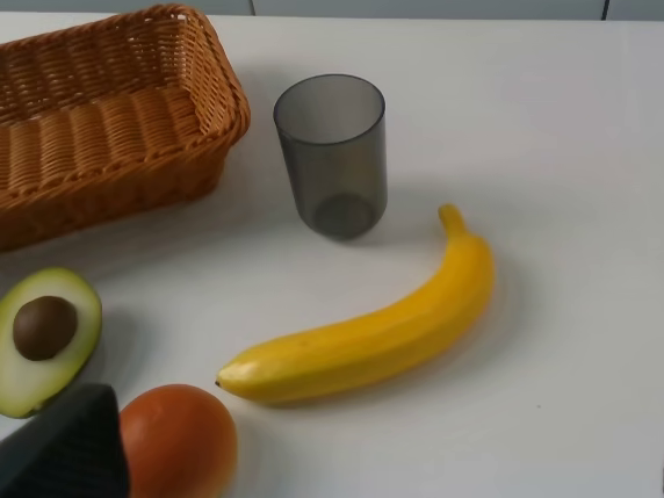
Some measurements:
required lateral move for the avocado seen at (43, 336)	Left.
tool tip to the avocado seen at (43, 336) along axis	25 centimeters.
